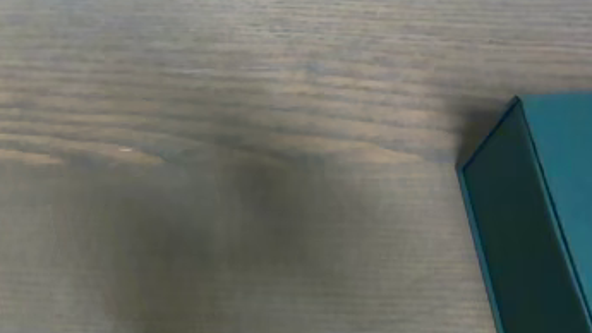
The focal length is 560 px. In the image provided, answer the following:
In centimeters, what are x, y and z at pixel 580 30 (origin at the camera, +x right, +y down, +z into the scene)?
(19.5, -9.5, 42.0)

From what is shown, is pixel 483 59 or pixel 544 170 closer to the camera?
pixel 544 170

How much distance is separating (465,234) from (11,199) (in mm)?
272

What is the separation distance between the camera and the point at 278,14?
0.402m

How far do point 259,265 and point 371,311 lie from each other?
0.217 feet

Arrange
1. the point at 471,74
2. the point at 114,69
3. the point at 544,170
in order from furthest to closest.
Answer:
the point at 471,74 > the point at 114,69 > the point at 544,170

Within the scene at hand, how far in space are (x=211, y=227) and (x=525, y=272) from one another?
16.5 cm

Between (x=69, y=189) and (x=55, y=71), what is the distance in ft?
0.299

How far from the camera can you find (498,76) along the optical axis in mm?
395

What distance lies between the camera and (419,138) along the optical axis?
1.203ft

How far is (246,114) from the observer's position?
0.362m

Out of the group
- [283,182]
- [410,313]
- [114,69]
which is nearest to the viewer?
[410,313]

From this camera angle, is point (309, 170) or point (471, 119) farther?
point (471, 119)

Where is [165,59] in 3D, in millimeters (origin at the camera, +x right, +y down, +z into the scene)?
(-90, -73, 375)

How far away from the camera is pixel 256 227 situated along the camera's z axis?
1.075 feet

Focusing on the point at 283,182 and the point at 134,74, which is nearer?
the point at 283,182

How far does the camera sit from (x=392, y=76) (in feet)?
1.268

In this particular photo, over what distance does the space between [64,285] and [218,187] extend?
4.19 inches

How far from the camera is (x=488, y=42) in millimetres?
407

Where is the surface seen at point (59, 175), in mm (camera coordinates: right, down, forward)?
(-147, 6, 329)

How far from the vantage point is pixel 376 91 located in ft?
1.245

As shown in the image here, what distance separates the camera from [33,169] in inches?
12.94

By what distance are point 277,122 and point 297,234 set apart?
3.00 inches
